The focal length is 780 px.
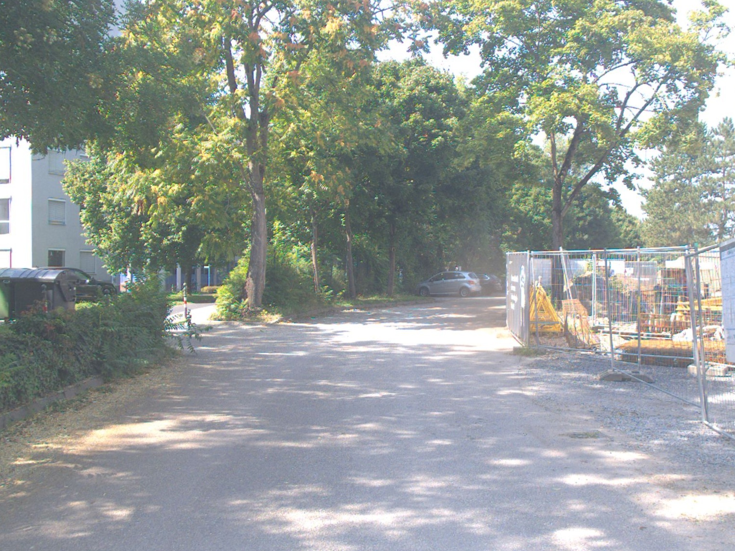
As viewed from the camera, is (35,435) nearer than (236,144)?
Yes

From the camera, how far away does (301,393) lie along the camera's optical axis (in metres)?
10.4

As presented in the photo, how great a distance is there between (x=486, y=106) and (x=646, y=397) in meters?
14.8

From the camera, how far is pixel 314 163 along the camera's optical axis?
2448 centimetres

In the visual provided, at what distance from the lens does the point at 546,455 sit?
6.97 metres

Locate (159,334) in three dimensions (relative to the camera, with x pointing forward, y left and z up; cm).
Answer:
(1356, 356, -96)

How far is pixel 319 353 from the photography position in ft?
50.1

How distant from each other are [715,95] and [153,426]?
1744 centimetres

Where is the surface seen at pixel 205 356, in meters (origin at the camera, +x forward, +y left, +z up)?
(14.59, 2.99, -1.42)

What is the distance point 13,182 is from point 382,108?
104 feet

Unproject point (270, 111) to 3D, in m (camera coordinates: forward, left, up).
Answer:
(21.00, 2.59, 4.17)

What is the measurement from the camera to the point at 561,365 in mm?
13667

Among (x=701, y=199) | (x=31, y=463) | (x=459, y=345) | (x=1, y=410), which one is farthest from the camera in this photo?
(x=701, y=199)

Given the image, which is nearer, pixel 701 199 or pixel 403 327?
pixel 403 327

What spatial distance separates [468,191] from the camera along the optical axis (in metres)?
35.5

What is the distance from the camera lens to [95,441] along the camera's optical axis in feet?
23.4

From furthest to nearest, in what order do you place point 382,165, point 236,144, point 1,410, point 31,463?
point 382,165
point 236,144
point 1,410
point 31,463

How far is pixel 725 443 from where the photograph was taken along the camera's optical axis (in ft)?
24.9

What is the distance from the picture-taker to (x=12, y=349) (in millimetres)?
8340

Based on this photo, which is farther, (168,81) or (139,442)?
(168,81)

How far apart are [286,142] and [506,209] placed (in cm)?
3739

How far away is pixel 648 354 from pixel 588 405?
4.30m

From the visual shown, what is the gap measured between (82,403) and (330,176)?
574 inches
